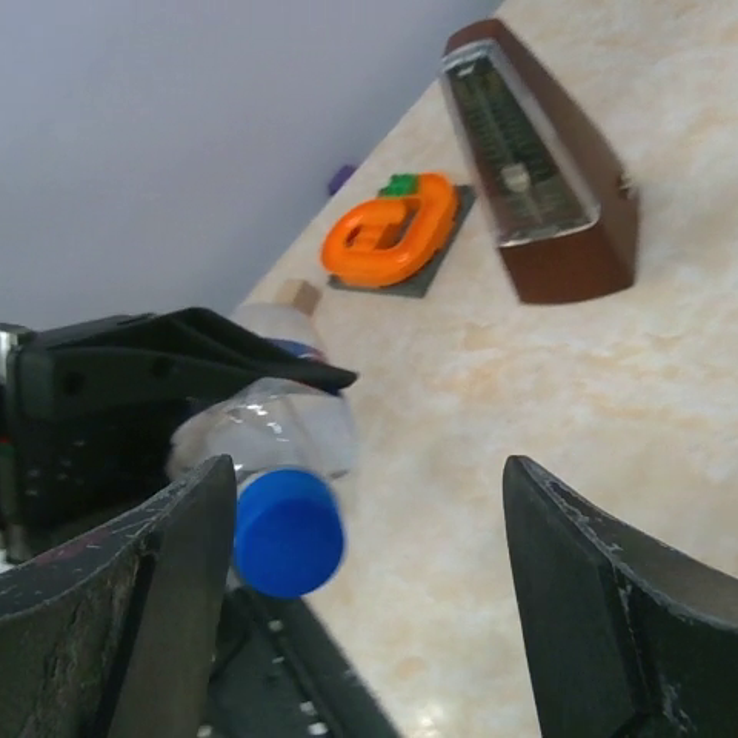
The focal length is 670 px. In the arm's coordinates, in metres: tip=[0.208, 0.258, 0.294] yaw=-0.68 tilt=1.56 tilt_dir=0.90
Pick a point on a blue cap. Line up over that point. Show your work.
Blue cap: pixel (289, 541)
Going straight down, the gripper lands at: (666, 717)
Gap right in the image ≈ -0.035 m
Gap up in the image ≈ -0.003 m
Image right, in the arm's axes = (cos(yaw), sin(yaw)) = (cos(-0.68), sin(-0.68)) = (0.778, -0.629)
Image up, in the arm's axes = (-sin(yaw), cos(yaw)) = (0.629, 0.778)
Move = gap right × image right + gap up × image up = -0.035 × (0.778, -0.629) + (-0.003) × (0.629, 0.778) = (-0.029, 0.020) m
Goal = tip + move = (0.208, 0.258) + (-0.029, 0.020) = (0.179, 0.278) m
Distance to move = √((-0.029)² + 0.020²) = 0.035 m
Lined up before the move (within 0.02 m)? 0.035 ≥ 0.02, so no
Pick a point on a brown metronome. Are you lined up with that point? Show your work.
Brown metronome: pixel (557, 191)
Going straight down, the gripper lands at: (666, 717)
Gap right in the image ≈ 0.031 m, after correcting for the viewing angle (in raw pixels, the point is left of the landing spot)
Gap up in the image ≈ 0.295 m
Image right, in the arm's axes = (cos(yaw), sin(yaw)) = (cos(-0.68), sin(-0.68)) = (0.778, -0.629)
Image up, in the arm's axes = (-sin(yaw), cos(yaw)) = (0.629, 0.778)
Move = gap right × image right + gap up × image up = 0.031 × (0.778, -0.629) + 0.295 × (0.629, 0.778) = (0.210, 0.210) m
Goal = tip + move = (0.208, 0.258) + (0.210, 0.210) = (0.418, 0.468) m
Distance to move = √(0.210² + 0.210²) = 0.297 m
Lined up (within 0.02 m)? 0.297 ≥ 0.02, so no
